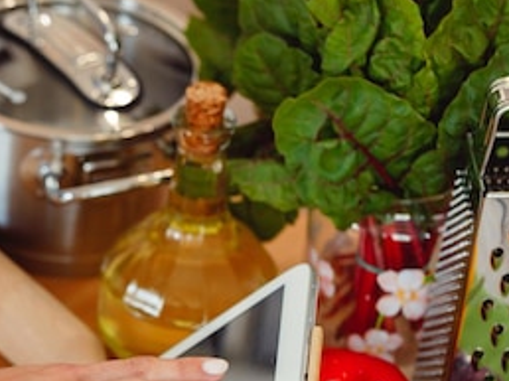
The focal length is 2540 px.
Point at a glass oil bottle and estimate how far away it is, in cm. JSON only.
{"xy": [182, 243], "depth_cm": 145.6}
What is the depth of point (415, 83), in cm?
136.2
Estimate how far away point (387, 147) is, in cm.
138.0
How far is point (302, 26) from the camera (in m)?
1.395
